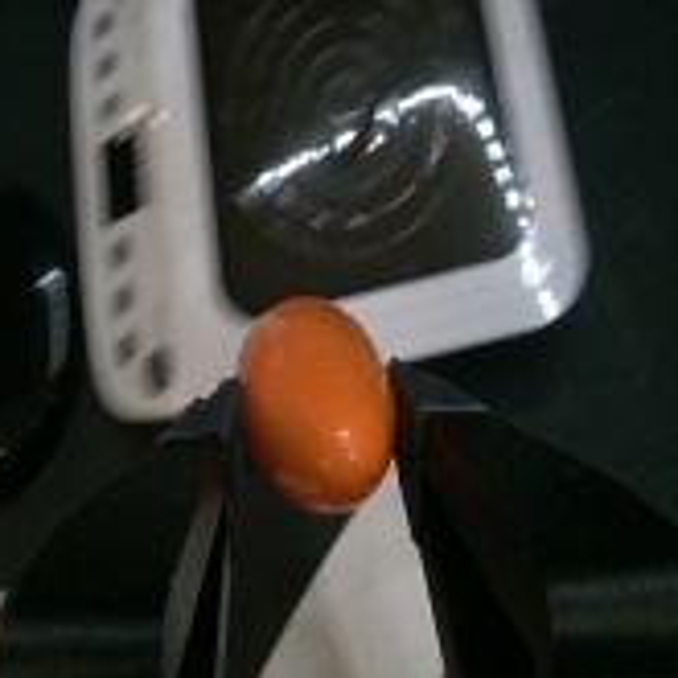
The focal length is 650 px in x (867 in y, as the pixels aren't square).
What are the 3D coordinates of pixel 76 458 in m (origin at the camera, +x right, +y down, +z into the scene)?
(-0.105, 0.036, 0.250)

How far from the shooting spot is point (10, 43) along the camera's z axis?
0.28m

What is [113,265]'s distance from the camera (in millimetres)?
236

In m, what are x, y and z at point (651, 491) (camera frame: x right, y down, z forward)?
(0.106, 0.039, 0.229)

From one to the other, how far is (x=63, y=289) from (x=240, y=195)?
0.258 feet

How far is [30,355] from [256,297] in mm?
93

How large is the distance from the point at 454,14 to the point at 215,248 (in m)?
0.11

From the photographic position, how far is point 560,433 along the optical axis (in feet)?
0.76

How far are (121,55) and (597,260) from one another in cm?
19.0

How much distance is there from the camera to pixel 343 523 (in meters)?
0.24

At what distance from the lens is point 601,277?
0.792ft

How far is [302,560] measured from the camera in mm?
237

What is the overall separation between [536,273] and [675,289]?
5.7 cm

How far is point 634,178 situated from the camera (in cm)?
24.7

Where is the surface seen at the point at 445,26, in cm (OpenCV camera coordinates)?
(3.9, -8.6, 23.9)

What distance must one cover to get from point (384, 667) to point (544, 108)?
15.6cm

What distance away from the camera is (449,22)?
239 mm

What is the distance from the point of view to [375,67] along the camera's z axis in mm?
238
